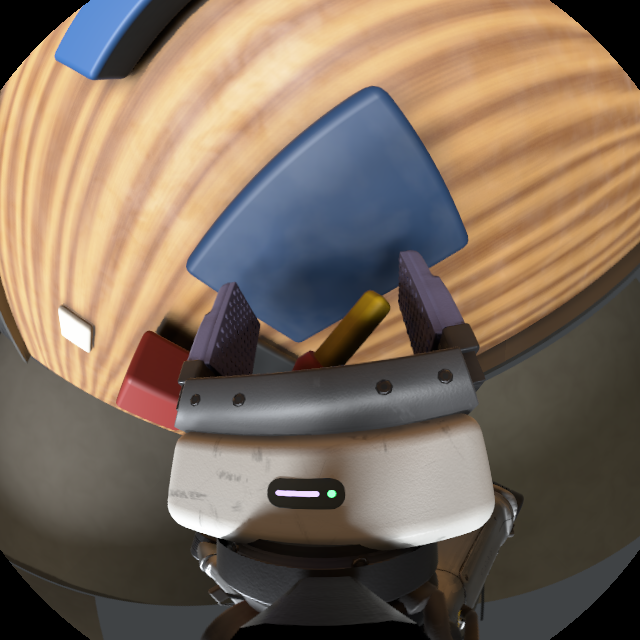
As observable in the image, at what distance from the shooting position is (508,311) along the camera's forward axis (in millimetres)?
310

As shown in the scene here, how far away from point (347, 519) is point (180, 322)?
342mm

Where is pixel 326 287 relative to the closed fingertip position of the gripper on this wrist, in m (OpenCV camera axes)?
(0.004, -0.008, 0.042)

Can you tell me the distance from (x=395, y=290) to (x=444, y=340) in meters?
0.21

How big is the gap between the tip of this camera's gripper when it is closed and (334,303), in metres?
0.06

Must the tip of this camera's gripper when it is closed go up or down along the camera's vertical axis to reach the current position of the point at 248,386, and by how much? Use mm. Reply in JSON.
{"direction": "down", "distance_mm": 36}

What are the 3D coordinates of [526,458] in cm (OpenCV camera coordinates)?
(250.7, 168.1, 174.1)

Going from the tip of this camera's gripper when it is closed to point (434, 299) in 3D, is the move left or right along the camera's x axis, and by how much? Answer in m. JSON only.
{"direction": "right", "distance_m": 0.044}

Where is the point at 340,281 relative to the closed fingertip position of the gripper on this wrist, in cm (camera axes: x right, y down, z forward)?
(1.4, -1.2, 3.8)

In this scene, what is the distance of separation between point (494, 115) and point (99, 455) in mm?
3765

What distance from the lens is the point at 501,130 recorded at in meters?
0.12

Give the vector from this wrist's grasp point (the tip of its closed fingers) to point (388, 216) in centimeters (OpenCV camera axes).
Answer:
(4.1, -4.7, 0.0)

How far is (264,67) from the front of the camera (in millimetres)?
100

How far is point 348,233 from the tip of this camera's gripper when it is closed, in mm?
43

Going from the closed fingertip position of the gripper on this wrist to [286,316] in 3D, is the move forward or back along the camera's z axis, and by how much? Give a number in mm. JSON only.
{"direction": "forward", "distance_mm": 64}

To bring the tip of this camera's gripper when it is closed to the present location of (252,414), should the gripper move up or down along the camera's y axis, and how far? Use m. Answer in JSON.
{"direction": "down", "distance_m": 0.043}

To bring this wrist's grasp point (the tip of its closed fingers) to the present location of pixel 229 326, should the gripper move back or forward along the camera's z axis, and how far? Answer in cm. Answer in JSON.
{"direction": "back", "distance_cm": 2.2}

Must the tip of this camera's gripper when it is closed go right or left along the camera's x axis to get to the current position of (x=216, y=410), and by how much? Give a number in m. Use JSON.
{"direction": "left", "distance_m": 0.033}

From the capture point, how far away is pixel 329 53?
9.4 centimetres

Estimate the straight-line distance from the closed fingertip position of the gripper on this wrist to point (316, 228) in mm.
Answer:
40
